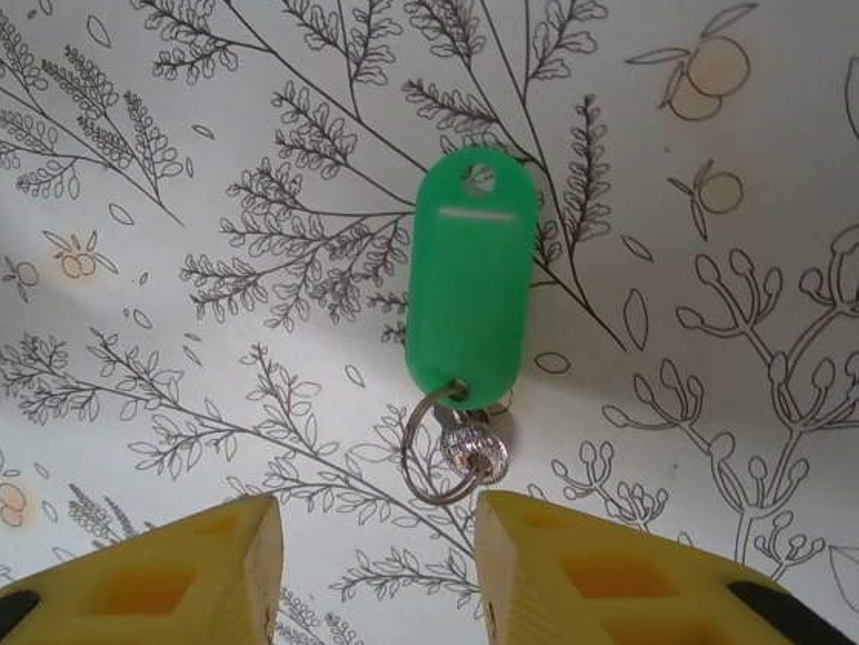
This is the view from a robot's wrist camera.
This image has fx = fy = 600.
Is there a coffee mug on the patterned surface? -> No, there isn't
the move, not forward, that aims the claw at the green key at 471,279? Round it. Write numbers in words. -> Right by one inch, up by one inch
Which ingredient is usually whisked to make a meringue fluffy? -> Egg whites
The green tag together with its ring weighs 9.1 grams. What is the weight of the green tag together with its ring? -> 9.1 grams
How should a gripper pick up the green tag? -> Grip it gently across its long sides
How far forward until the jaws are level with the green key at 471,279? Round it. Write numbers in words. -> One inch
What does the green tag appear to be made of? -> Plastic
